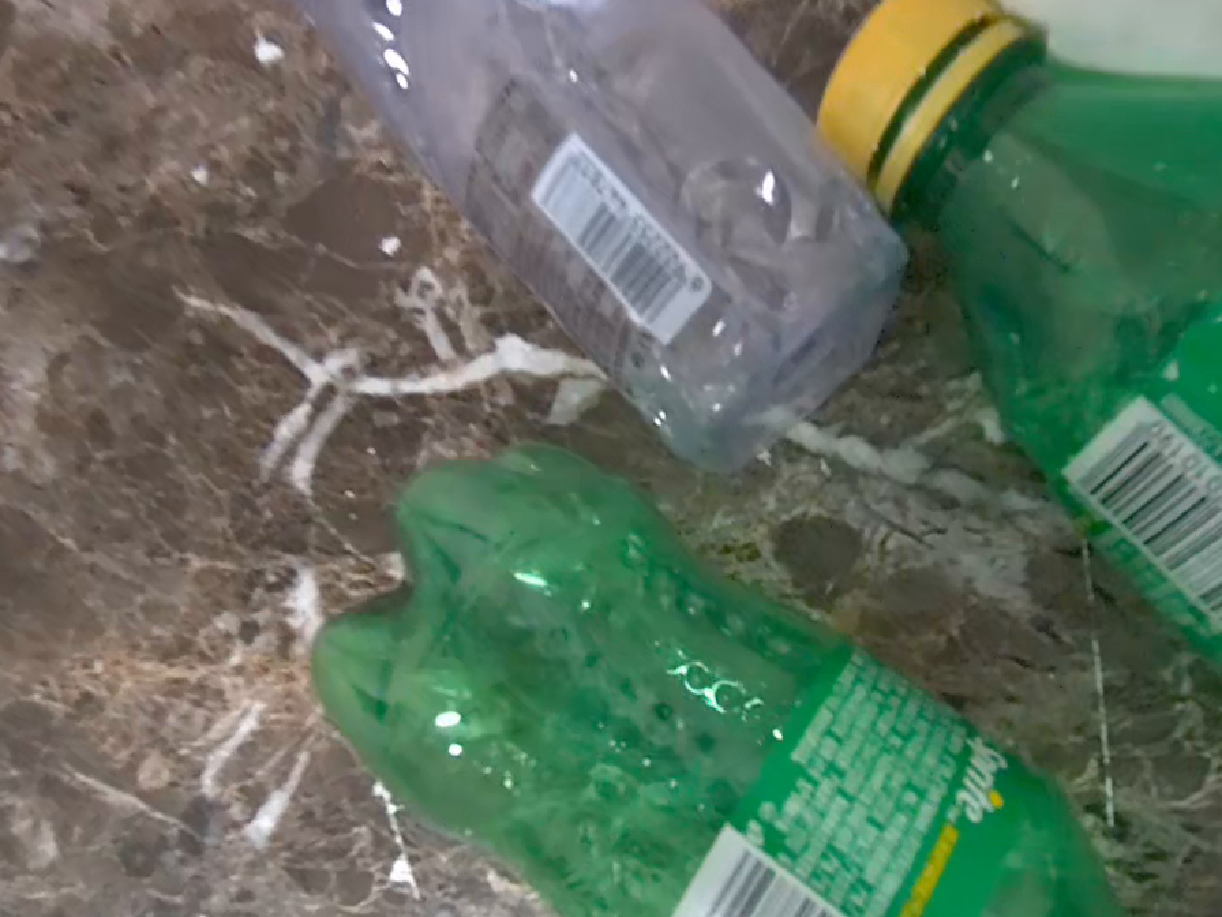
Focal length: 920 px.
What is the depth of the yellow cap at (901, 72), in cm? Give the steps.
True size ≈ 1.8 cm
Edges: (855, 35), (948, 110)
Apparent size = √((948 − 855)² + (110 − 35)²) = 119 px
Distance = focal length × true size / apparent size = 920 × 1.8 / 119 = 13.9 cm
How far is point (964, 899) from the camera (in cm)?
11.7
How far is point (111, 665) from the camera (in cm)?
21.6
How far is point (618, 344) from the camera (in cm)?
13.8
